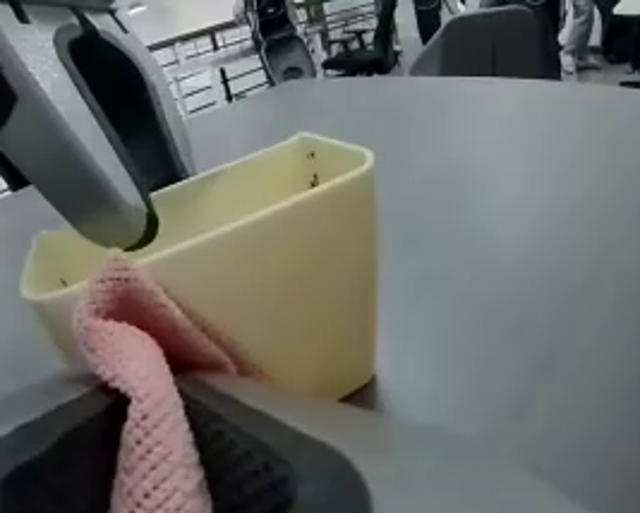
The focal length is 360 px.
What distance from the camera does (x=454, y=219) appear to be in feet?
0.943

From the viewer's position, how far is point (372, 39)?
2999 millimetres

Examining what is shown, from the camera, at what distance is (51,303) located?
86 mm

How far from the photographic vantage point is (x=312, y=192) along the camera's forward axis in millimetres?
111

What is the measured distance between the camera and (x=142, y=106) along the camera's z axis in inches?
5.41

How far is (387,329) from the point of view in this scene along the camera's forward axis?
0.689ft

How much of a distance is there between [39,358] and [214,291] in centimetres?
17.5

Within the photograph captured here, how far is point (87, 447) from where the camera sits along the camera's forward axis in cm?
6.7

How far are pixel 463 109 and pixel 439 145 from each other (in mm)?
134

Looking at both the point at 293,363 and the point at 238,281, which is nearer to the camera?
the point at 238,281

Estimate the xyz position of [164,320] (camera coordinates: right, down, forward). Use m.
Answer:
(-0.046, 0.021, 0.106)

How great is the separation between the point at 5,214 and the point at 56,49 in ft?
1.659

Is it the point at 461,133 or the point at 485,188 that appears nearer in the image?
the point at 485,188

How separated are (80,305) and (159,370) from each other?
0.032 m

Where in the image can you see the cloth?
(133, 372)

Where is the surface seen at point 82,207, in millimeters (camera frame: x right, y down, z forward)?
(-72, -14, 94)

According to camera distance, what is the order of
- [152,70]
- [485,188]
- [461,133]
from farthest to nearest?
[461,133] → [485,188] → [152,70]

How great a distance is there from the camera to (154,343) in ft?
0.334
